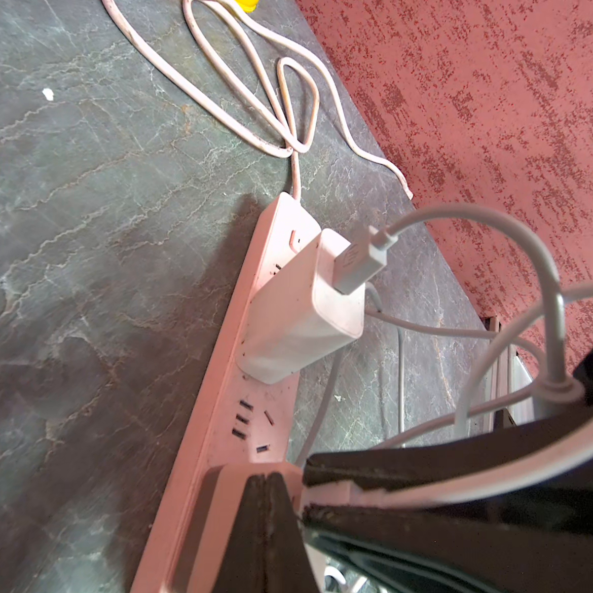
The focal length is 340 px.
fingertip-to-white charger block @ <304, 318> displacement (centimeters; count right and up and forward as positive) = (1.4, 2.5, 4.7)
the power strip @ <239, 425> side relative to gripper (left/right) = left
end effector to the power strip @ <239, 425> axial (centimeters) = 5.0
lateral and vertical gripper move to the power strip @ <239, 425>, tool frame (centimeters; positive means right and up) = (-1.1, -2.8)
